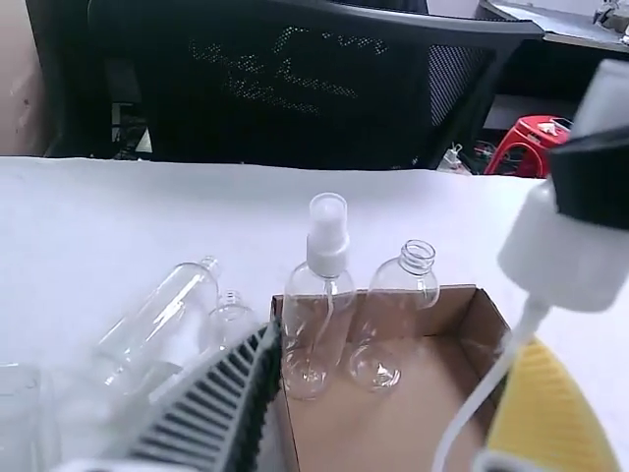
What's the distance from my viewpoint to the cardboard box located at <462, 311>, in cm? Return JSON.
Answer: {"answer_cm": 31.2}
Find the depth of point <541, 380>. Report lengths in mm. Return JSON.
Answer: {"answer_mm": 106}
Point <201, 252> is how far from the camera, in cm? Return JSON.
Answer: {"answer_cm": 32.4}
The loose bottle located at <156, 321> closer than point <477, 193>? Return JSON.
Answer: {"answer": true}
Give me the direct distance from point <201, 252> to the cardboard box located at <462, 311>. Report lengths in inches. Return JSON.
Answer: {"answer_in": 7.5}
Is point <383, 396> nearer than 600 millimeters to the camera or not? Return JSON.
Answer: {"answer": true}
